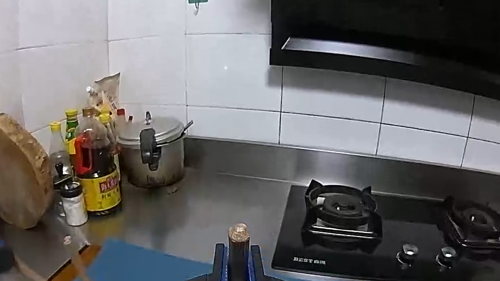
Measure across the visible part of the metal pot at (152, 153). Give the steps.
Actual size ≈ 22.0 cm
Edges: (145, 186), (156, 118)
Size in the image = sqrt((156 - 145)^2 + (186 - 118)^2) = 69 px
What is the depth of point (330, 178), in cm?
101.0
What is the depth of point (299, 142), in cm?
102.4
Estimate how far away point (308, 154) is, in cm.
100.4
